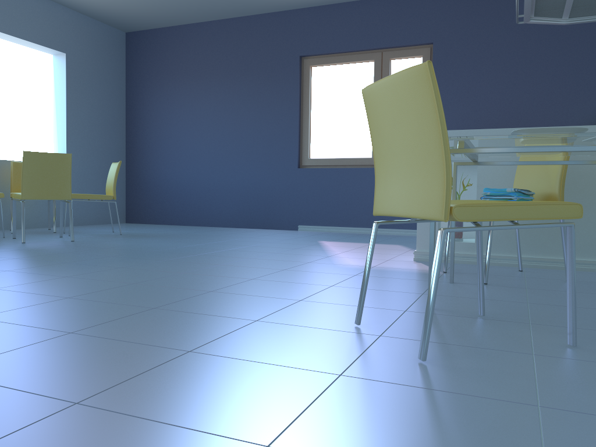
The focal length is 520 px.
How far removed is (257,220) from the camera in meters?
6.11

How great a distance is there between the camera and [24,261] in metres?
2.90

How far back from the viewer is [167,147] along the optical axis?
21.6ft

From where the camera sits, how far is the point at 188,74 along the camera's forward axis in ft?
21.0

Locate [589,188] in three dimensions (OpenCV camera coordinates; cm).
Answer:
(160, -19, 283)

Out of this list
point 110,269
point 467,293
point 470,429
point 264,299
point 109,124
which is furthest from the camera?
point 109,124

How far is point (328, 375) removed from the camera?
1.11 metres

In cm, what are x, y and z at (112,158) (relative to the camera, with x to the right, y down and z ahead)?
(-238, -84, 661)

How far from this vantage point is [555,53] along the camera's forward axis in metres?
4.82

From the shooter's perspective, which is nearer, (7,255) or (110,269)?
(110,269)

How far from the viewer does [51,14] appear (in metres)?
5.69

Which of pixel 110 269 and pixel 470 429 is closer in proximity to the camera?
pixel 470 429

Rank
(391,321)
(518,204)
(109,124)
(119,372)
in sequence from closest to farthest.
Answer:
1. (119,372)
2. (518,204)
3. (391,321)
4. (109,124)

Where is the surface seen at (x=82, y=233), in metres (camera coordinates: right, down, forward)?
(-2.10, 0.09, 5.03)

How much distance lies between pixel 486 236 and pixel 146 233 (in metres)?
3.38

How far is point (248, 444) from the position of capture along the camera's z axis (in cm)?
79

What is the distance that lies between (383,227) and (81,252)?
10.4ft

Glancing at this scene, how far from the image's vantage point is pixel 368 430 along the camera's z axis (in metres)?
0.85

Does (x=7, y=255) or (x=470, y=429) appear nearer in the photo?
(x=470, y=429)

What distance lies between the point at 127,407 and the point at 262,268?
1830mm

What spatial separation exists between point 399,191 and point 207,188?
520 centimetres

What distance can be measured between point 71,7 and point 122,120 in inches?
56.7

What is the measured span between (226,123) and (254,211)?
3.71 feet
